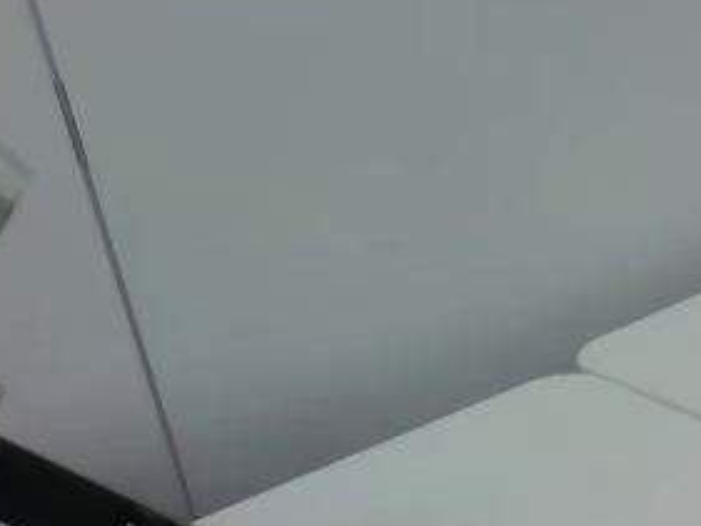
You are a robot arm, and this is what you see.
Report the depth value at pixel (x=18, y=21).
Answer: Its depth is about 29.2in.
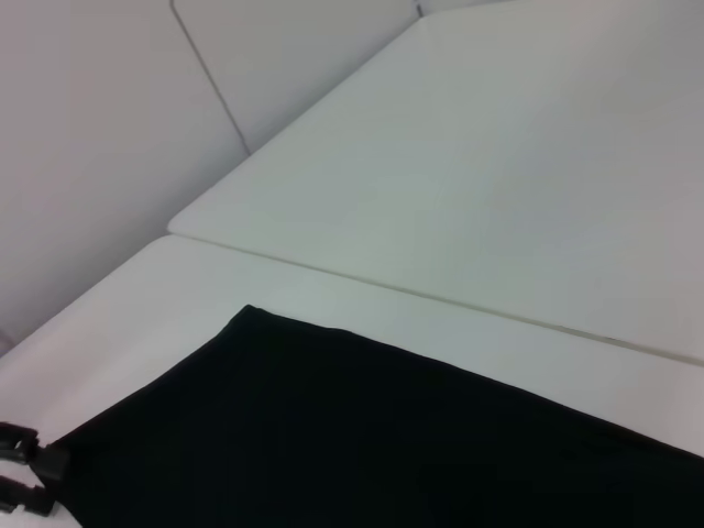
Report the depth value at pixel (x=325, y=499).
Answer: Its depth is about 16.0in.
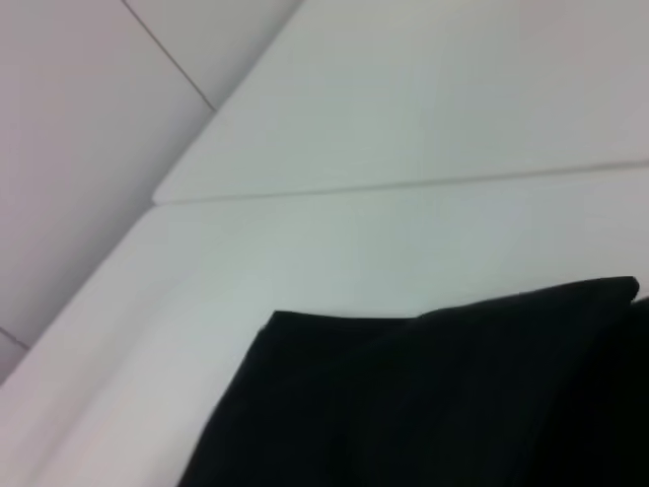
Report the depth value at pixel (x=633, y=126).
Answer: Its depth is about 14.4in.
